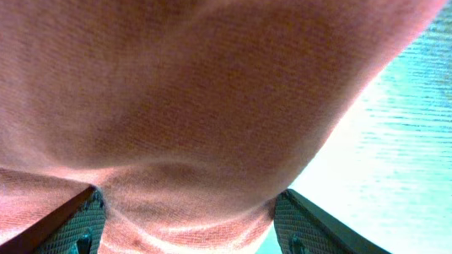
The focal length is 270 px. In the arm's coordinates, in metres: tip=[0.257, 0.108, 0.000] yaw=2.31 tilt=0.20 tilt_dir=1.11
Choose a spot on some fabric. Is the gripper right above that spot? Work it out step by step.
Fabric: pixel (153, 75)
Where the gripper would land: (188, 190)
Error right in the picture ≈ -0.009 m
Error up in the picture ≈ 0.045 m
Picture right, in the arm's axes = (cos(yaw), sin(yaw)) = (cos(2.31), sin(2.31)) = (-0.674, 0.739)
Picture up, in the arm's axes = (-sin(yaw), cos(yaw)) = (-0.739, -0.674)
Move = error right × picture right + error up × picture up = -0.009 × (-0.674, 0.739) + 0.045 × (-0.739, -0.674) = (-0.027, -0.037) m
New position = tip + move = (0.257, 0.108) + (-0.027, -0.037) = (0.230, 0.071) m
Distance to move = √((-0.027)² + (-0.037)²) = 0.046 m
Lined up (within 0.02 m)? 0.046 ≥ 0.02, so no
